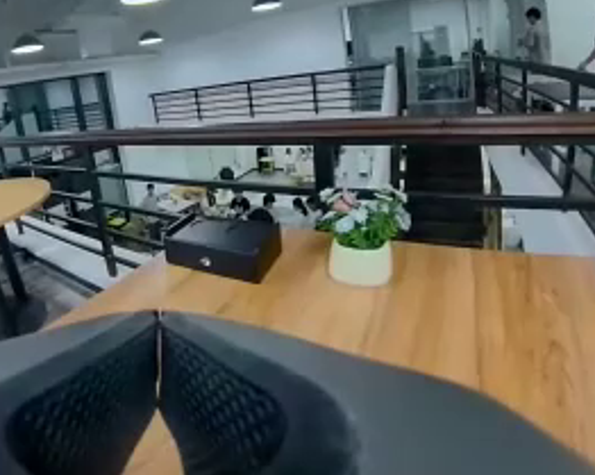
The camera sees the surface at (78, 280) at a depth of 1.940 metres.
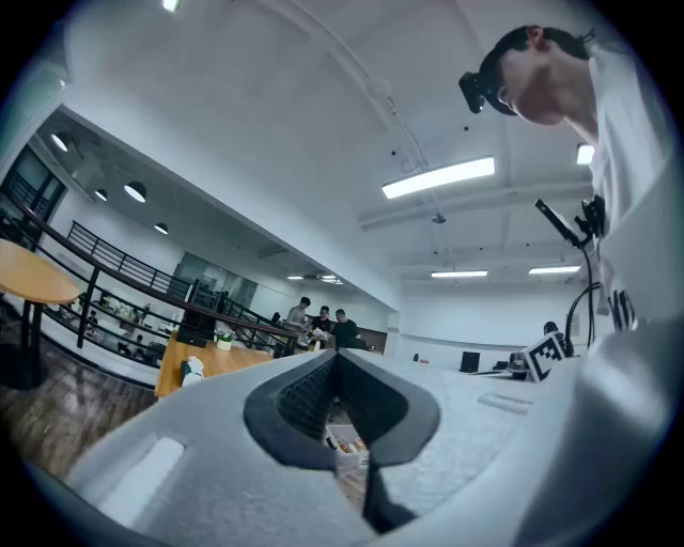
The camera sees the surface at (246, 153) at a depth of 1.711 metres.
